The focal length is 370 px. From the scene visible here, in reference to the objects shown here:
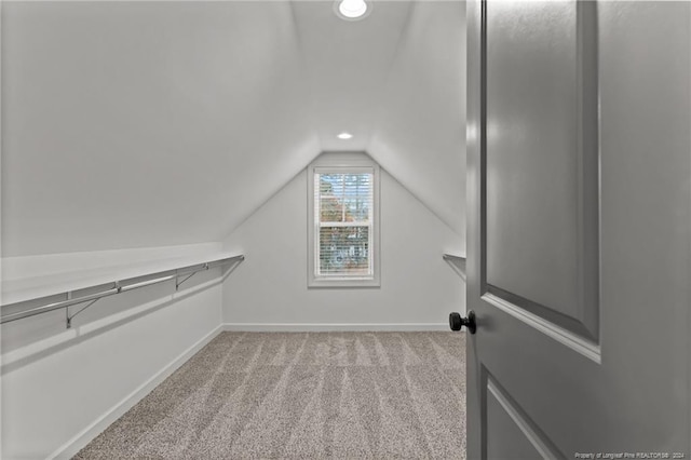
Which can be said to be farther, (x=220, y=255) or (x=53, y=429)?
(x=220, y=255)

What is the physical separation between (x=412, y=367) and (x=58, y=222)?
256 centimetres

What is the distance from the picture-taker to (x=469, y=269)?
1.01 meters

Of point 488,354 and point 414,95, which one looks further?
point 414,95

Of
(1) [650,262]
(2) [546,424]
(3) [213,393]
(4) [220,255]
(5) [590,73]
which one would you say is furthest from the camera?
(4) [220,255]

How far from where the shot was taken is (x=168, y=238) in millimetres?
2660

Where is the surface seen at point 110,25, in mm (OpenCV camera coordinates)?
(-674, -587, 1051)

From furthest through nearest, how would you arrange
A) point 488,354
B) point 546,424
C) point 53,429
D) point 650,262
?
point 53,429, point 488,354, point 546,424, point 650,262

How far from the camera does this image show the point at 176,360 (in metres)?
2.96

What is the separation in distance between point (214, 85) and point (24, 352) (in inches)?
55.9

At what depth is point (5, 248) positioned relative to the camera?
4.79ft

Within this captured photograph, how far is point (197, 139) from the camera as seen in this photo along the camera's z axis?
1857mm

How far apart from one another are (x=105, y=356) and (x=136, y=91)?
5.19ft

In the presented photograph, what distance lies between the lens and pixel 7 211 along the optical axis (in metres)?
1.26

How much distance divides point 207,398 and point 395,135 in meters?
2.35

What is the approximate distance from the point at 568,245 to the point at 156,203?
204cm

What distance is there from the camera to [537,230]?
0.61 metres

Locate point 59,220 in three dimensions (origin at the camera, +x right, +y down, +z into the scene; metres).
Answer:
(-1.20, -0.04, 1.53)

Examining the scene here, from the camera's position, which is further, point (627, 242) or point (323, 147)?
point (323, 147)

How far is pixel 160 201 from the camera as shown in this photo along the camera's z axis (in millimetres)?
2045

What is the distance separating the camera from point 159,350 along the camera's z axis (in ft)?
8.87

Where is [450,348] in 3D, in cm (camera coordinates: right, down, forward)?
(101, 113, 351)

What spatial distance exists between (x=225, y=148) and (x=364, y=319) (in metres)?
2.67
